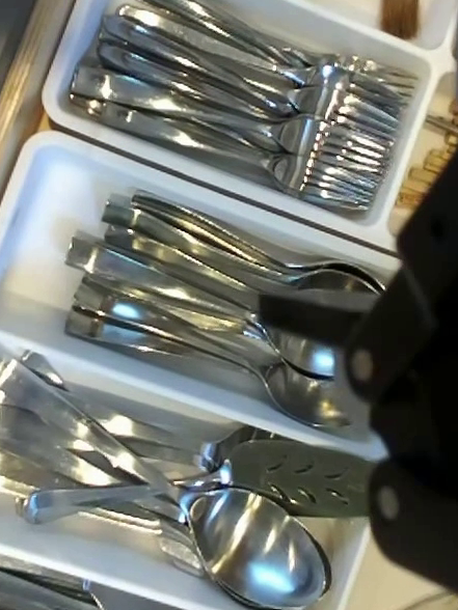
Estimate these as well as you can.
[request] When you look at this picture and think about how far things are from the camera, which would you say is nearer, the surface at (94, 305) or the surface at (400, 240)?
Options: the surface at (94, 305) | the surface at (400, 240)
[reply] the surface at (400, 240)
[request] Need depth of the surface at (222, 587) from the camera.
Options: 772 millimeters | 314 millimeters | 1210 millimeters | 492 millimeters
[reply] 492 millimeters
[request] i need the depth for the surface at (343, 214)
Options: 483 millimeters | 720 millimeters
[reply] 483 millimeters
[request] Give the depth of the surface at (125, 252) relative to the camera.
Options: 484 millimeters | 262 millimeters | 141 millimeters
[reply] 484 millimeters
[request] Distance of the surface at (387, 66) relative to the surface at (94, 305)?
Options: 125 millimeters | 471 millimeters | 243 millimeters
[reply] 243 millimeters
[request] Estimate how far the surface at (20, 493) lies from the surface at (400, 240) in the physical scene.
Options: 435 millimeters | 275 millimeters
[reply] 435 millimeters
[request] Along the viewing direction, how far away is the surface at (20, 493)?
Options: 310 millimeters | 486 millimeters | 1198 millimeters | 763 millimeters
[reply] 486 millimeters
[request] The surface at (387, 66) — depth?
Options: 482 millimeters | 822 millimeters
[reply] 482 millimeters
